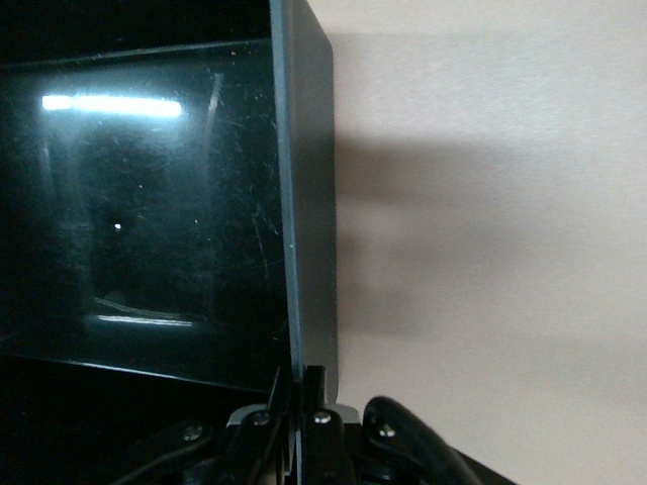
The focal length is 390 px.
Camera-to-point at [463, 259] range?
A) 8.6 centimeters
B) 13.7 centimeters
C) 21.8 centimeters
D) 34.7 centimeters
C
Camera-to-point at [630, 434] range?
A) 21.7 centimeters
B) 42.0 centimeters
A
Camera-to-point at [42, 358] range?
A) 64.8 centimeters
B) 31.5 centimeters
B
